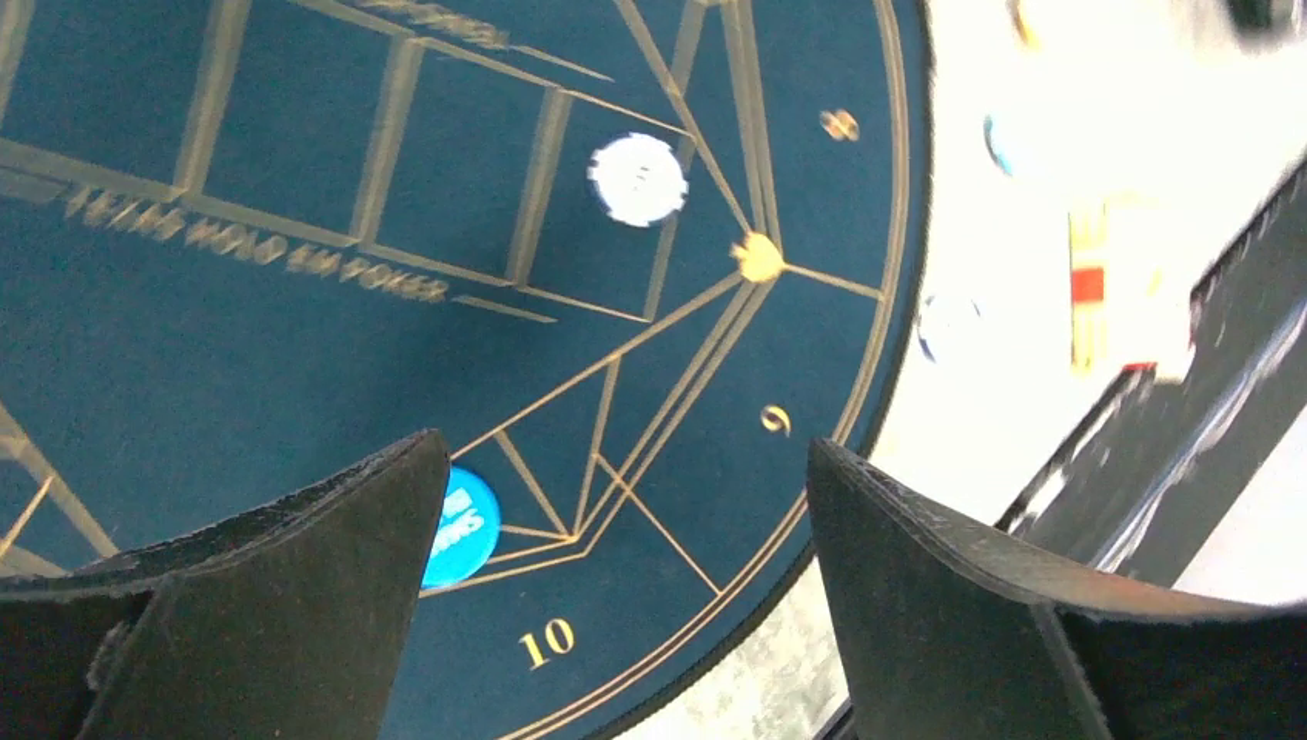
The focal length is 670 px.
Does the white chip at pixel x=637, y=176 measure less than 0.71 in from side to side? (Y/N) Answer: N
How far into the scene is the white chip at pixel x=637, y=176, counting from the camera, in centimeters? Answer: About 29.7 cm.
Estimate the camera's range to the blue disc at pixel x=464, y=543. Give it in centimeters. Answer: Looks like 27.8 cm.
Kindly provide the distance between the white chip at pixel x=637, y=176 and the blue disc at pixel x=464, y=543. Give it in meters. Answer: I'd say 0.176 m.
